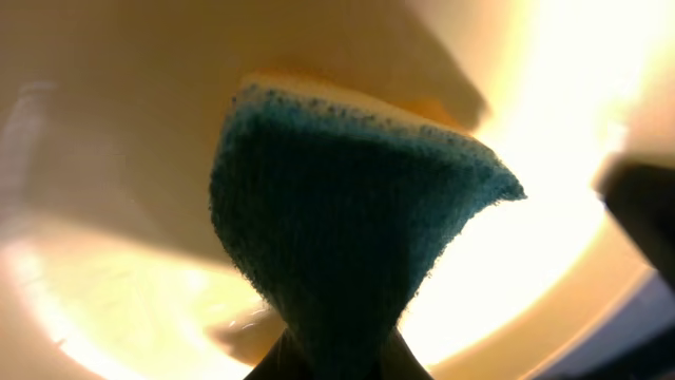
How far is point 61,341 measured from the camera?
92mm

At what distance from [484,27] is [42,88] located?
8.7cm

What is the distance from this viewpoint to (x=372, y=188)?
64mm

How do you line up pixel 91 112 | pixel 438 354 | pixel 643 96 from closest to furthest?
pixel 91 112 → pixel 643 96 → pixel 438 354

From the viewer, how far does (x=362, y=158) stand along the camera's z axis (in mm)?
63

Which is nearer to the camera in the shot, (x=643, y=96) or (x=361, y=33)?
(x=361, y=33)

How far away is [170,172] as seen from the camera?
3.03 inches

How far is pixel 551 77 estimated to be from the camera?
8.5 cm

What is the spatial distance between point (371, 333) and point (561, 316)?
121mm

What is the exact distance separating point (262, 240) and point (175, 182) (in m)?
0.027

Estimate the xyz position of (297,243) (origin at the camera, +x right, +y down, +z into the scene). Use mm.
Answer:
(-8, 10, 66)

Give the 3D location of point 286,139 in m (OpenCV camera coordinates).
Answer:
(-0.010, -0.009, 0.062)

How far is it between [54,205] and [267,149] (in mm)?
51

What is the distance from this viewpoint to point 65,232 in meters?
0.078

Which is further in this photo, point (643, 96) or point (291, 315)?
point (643, 96)

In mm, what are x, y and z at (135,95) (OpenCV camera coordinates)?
(-39, -18, 65)

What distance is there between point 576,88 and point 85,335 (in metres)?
0.148

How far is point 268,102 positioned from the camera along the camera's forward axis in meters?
0.062

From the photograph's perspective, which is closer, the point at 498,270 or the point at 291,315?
the point at 291,315

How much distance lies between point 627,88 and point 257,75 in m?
0.096

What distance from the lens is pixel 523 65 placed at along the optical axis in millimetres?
82

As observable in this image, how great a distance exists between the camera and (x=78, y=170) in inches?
2.79

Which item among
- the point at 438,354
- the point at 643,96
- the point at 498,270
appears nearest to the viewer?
the point at 643,96
